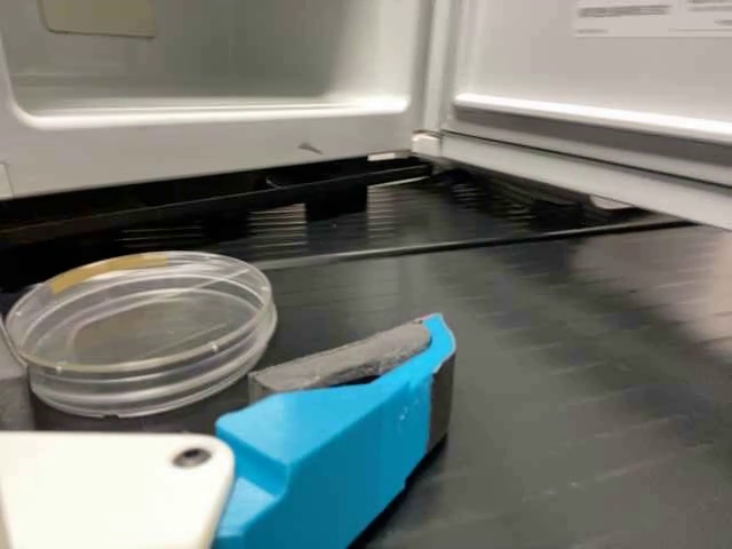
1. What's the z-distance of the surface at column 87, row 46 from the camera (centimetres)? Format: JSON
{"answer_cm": 49.0}
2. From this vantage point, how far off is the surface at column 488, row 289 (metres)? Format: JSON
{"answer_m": 0.267}
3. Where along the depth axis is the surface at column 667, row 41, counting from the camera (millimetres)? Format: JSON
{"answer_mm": 249}
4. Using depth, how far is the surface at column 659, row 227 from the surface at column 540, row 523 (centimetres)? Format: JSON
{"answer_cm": 29.8}
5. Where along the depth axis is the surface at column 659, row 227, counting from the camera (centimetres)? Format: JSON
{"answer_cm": 36.5}
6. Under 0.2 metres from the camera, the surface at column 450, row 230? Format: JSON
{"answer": false}
